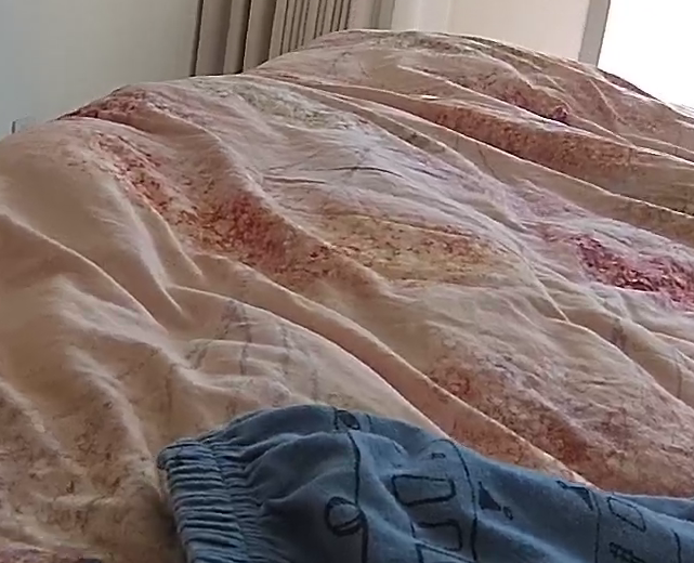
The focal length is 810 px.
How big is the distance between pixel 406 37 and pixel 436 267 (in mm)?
978

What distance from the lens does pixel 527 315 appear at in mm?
434

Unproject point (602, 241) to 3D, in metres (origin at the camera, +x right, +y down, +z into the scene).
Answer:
(0.210, -0.036, 0.639)

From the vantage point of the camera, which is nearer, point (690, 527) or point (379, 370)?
point (690, 527)

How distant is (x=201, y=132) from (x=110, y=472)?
0.374m

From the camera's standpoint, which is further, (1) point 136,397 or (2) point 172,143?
(2) point 172,143

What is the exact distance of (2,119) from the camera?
6.095ft

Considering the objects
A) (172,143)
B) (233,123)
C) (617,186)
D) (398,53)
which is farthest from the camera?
(398,53)

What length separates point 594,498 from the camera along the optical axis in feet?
0.780

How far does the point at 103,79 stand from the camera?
2291mm

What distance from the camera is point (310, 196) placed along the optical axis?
541 millimetres

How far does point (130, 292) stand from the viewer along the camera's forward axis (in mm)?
366

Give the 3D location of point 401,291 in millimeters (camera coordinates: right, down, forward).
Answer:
(28, 5, 416)

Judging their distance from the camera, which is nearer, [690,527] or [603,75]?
[690,527]

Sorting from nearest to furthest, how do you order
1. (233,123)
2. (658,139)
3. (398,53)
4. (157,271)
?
(157,271)
(233,123)
(658,139)
(398,53)

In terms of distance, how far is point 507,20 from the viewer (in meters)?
2.698

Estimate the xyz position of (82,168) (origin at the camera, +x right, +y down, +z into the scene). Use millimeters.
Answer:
(-149, -67, 441)

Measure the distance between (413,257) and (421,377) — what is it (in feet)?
0.476

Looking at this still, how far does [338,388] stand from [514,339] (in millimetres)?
135

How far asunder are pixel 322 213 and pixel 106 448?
29.3cm

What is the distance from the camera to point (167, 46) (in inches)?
102.63

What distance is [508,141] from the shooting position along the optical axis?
35.17 inches

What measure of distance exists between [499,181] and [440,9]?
2091 mm
